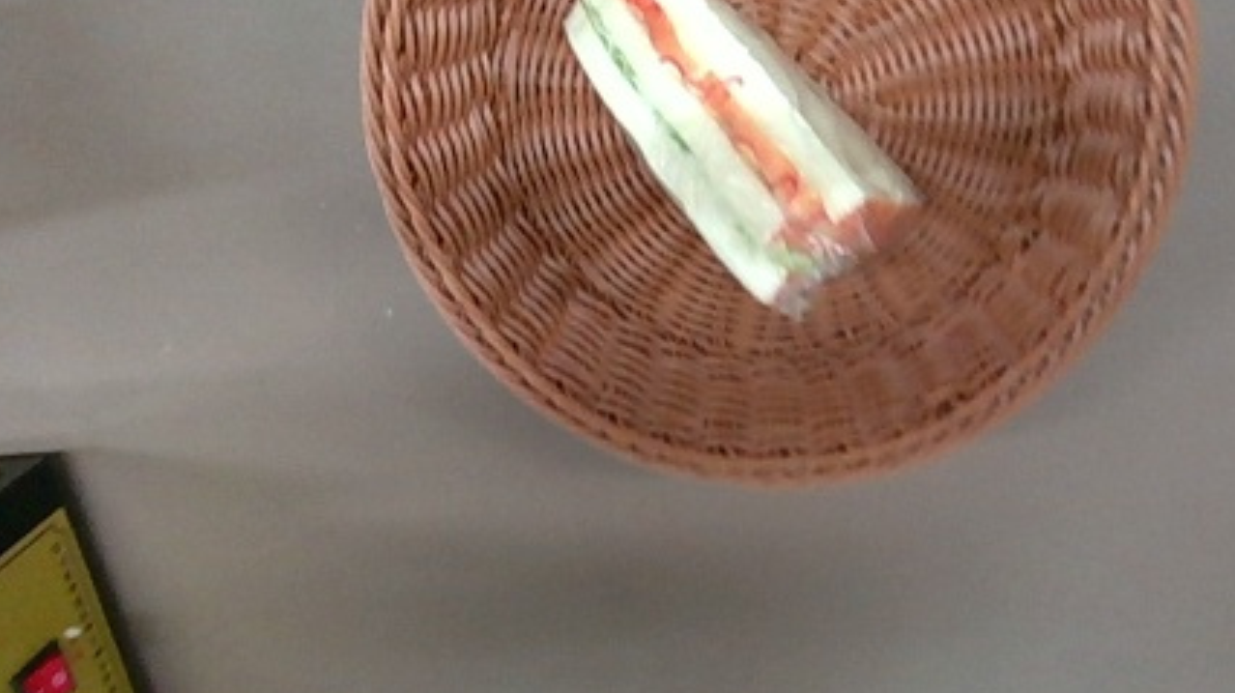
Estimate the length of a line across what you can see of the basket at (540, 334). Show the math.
Real span ~ 28.8 cm
Edge pixels: (360, 73), (1192, 73)
Span in the image = 1192 - 360 = 832 px
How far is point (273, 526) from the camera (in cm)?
53.1
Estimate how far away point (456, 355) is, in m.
0.494
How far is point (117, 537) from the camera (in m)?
0.537
